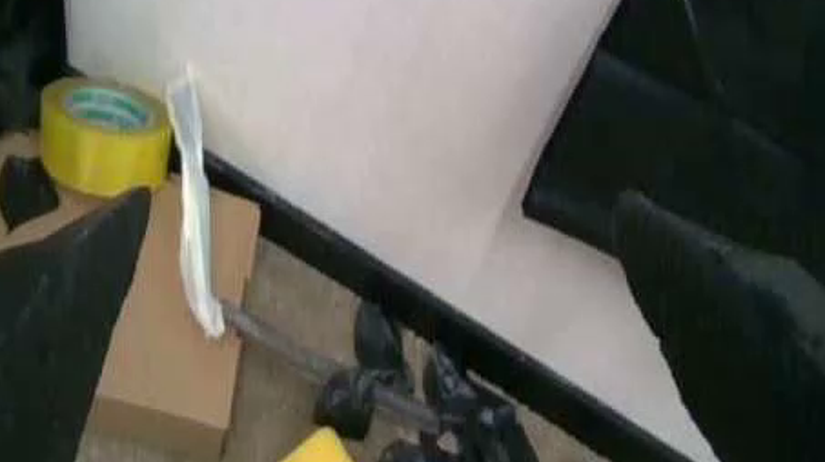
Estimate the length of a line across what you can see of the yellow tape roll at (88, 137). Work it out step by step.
True size ≈ 11.4 cm
Opposite edges: (40, 137), (170, 137)
Size in pixels = 170 − 40 = 130 px
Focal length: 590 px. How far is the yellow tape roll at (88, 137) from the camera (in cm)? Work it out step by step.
Depth = focal length × true size / size in pixels = 590 × 11.4 / 130 = 51.7 cm
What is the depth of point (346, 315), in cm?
64.9
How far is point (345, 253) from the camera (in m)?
0.635
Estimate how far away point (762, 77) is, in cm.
37.9
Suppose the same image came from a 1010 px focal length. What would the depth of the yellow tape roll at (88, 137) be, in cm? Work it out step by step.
Depth = focal length × true size / size in pixels = 1010 × 11.4 / 130 = 88.6 cm
